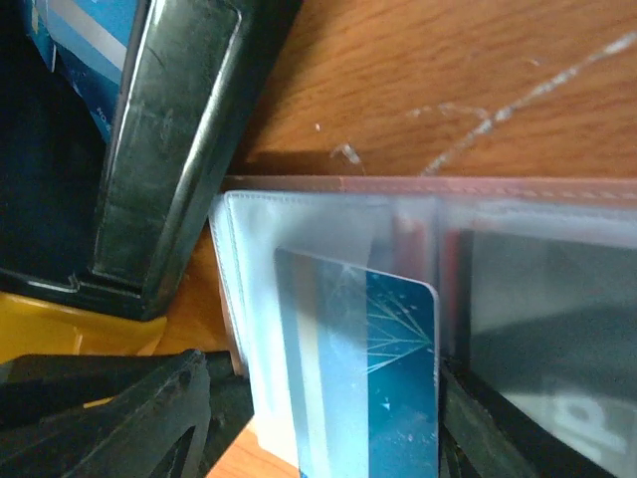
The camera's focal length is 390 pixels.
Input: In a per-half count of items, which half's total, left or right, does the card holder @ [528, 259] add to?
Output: Right
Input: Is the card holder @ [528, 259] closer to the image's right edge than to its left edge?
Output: Yes
